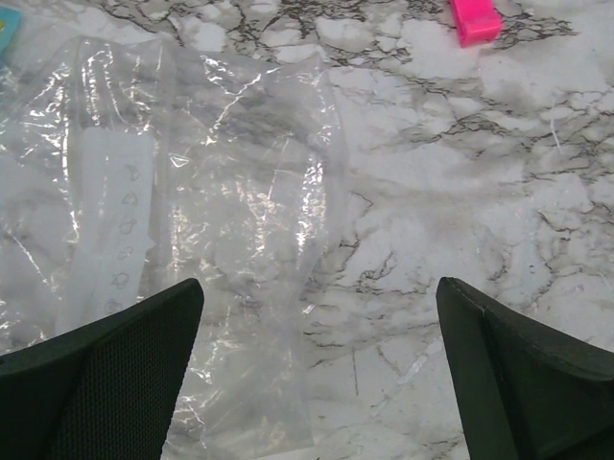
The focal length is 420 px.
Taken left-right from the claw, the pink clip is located 10 cm to the right.
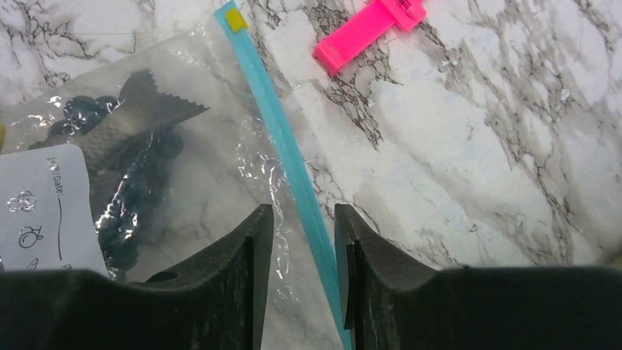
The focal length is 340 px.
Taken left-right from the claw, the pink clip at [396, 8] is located 7 cm to the right.
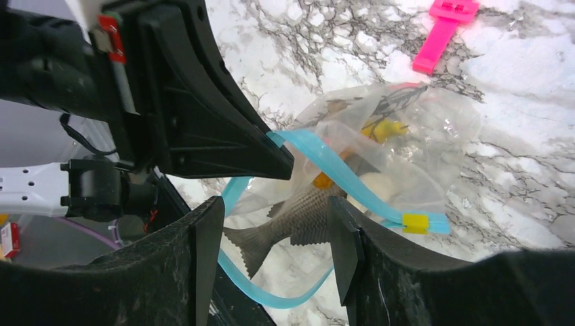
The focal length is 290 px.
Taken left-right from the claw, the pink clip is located 21 cm to the right.
